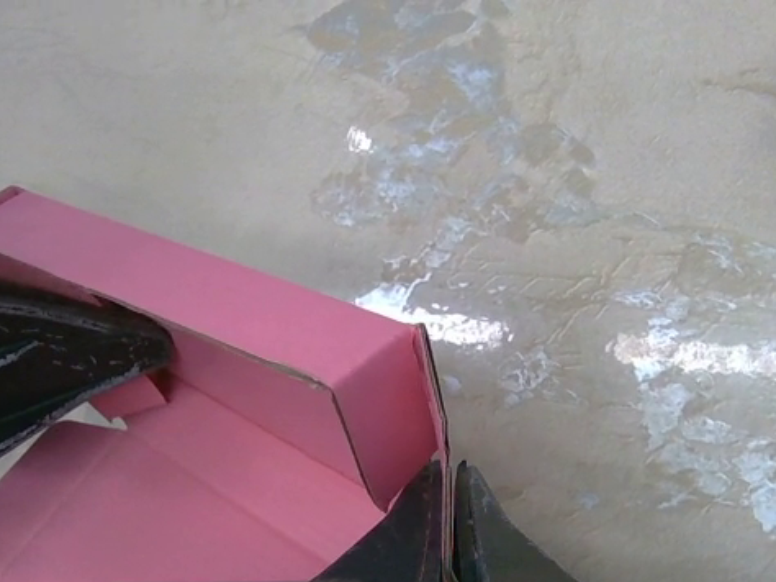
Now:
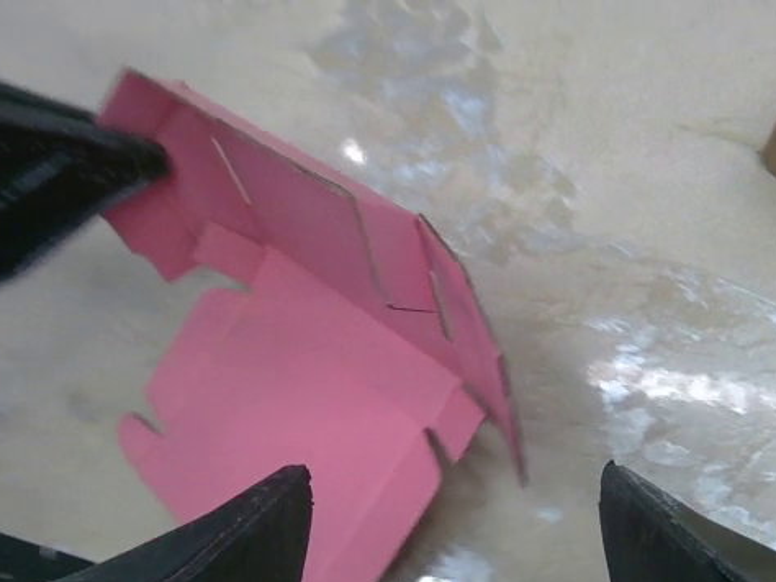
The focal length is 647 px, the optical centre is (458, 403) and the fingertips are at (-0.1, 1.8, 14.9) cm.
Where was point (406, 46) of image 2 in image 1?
[406, 17]
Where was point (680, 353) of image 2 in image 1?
[716, 323]
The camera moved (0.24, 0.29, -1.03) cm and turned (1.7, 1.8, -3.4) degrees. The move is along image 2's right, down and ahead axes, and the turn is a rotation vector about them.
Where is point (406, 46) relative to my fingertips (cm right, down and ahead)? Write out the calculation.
Same point in image 1: (406, 17)
Lens distortion: small
Without the rotation = (406, 17) rotated by (-1.7, -1.8, 3.4) degrees = (409, 39)
Shift in y = 39 - 46 = -7 px, too small to triangulate
Depth ≈ 30.1 cm
Right of the camera ≈ -2.4 cm
Down from the camera ≈ -16.8 cm
From the fingertips = (right, down, depth) - fingertips = (-2.4, -16.8, 30.1) - (-0.1, 1.8, 14.9) = (-2.3, -18.6, 15.2) cm
Would the fingertips close on that exact spot? no
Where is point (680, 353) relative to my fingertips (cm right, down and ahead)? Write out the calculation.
Same point in image 1: (716, 323)
Lens distortion: small
Without the rotation = (716, 323) rotated by (-1.7, -1.8, 3.4) degrees = (696, 358)
Shift in x = 696 - 680 = 16 px
Pixels from centre = 696 - 458 = 238 px
Depth = (focal length × move right - pixels from centre × move ahead) / shift = (647 × 0.24 - 238 × (-1.03)) / 16 = (155.28 - (-245.14)) / 16 = 400.42 / 16 = 25.0 cm
Right of the camera = (x - centre x) × depth / focal length = (680 - 458) × 25.0 / 647 = 8.6 cm
Down from the camera = (y - centre y) × depth / focal length = (353 - 403) × 25.0 / 647 = -1.9 cm
From the fingertips = (right, down, depth) - fingertips = (8.6, -1.9, 25.0) - (-0.1, 1.8, 14.9) = (8.7, -3.7, 10.1) cm
Would the fingertips close on that exact spot? no
